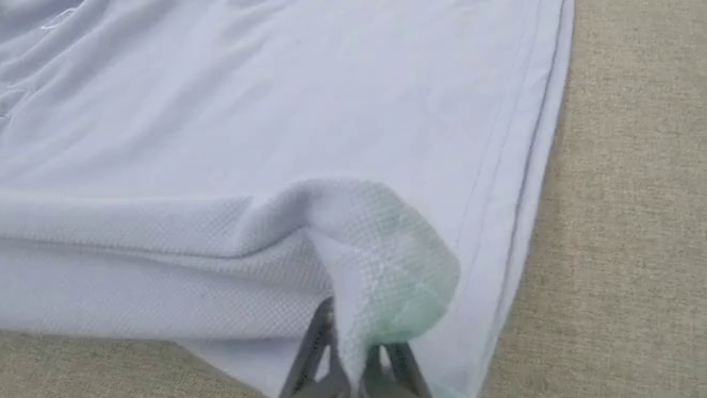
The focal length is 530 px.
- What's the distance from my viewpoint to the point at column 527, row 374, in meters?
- 0.170 meters
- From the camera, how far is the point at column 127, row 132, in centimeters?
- 25.8 centimeters
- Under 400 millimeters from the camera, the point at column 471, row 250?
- yes
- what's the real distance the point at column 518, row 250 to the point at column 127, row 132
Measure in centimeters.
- 19.0 centimeters
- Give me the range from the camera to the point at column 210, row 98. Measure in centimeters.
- 27.1 centimeters
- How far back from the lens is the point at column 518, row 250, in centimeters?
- 19.4 centimeters
